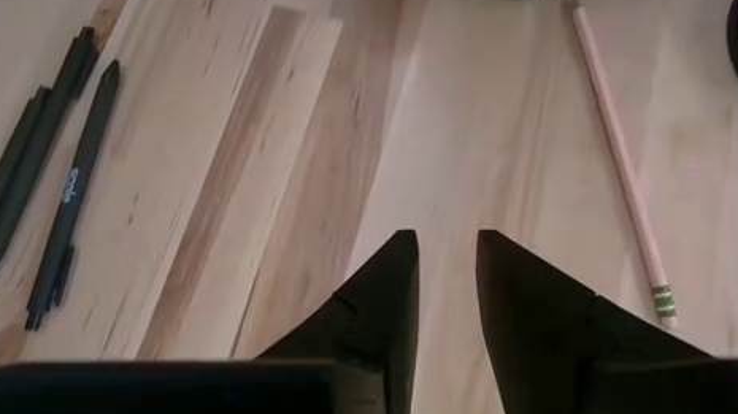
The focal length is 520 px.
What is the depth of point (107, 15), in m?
0.309
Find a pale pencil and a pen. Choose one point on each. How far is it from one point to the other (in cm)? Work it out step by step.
Pale pencil: at (594, 62), depth ≈ 28.8 cm
Pen: at (57, 254), depth ≈ 26.0 cm
Difference in the image plane ≈ 30.2 cm
Depth difference = 28.8 − 26.0 = 2.8 cm
Distance = √(difference in the image plane² + depth difference²) = √(30.2² + 2.8²) = 30.3 cm
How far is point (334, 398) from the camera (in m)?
0.034
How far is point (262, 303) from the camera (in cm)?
26.3
